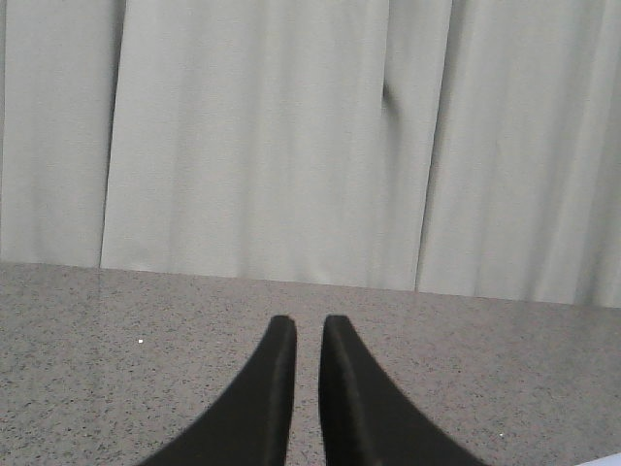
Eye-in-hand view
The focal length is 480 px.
how far between point (x=203, y=222) and point (x=355, y=255)
I need it in centimetres. No need to be exact. 21 cm.
What depth would a depth sensor at the camera report for point (x=299, y=21) (centimetres)? No need to be exact. 59 cm.
For this image, determine the depth of point (x=203, y=222). I need it in centimetres. No need to be exact. 62 cm.
Of point (x=43, y=365) and point (x=118, y=233), which sits deeper in the scene? Point (x=118, y=233).
If I'm looking through this camera, how far away is point (x=355, y=255) (centimetres)? No need to be exact. 67 cm.
how far past point (x=89, y=100) is point (x=470, y=114), depth-wise
I need it in centimetres. No need to be exact. 11 cm.
